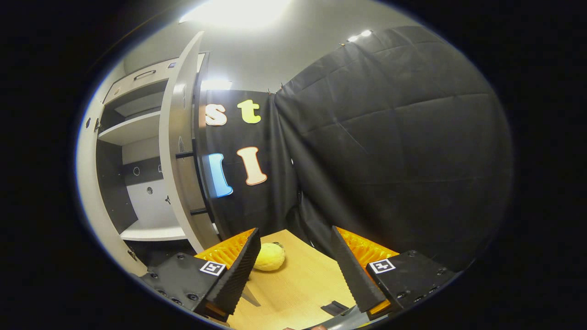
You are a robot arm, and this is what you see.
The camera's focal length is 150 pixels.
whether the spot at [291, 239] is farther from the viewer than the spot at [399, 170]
yes
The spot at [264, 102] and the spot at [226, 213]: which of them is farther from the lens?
spot at [264, 102]
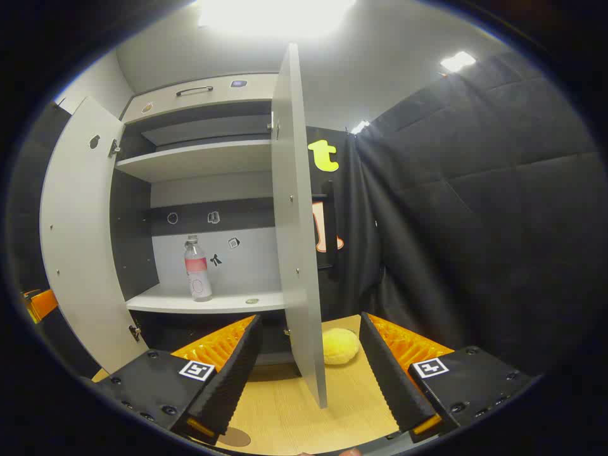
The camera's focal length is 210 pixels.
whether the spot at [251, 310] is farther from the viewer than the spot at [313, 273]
yes
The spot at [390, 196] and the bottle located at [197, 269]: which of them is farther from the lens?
spot at [390, 196]
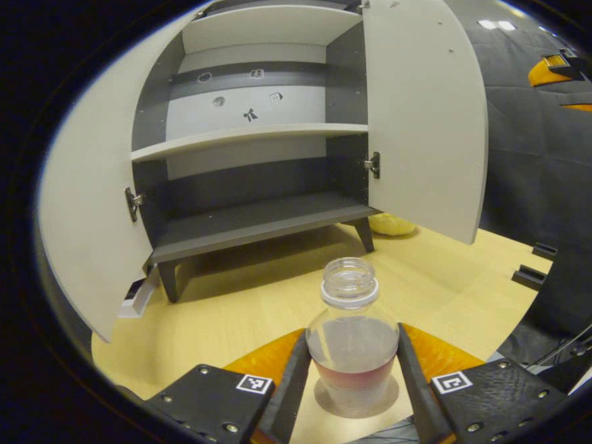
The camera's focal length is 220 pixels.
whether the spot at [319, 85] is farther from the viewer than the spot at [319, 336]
yes
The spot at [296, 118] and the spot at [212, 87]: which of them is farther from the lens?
spot at [296, 118]
